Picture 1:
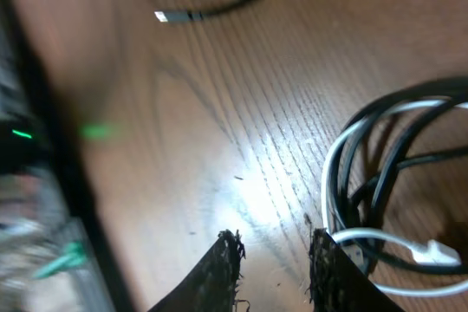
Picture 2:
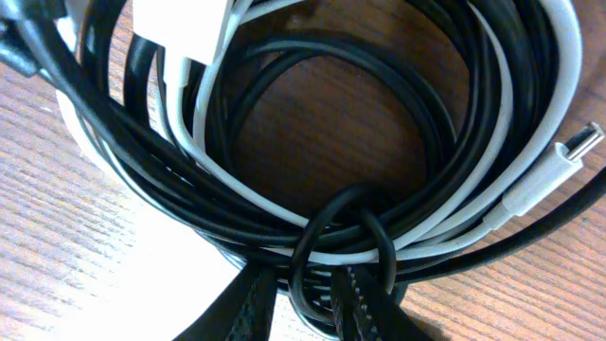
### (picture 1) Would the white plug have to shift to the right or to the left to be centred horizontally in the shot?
left

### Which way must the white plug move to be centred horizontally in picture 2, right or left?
right

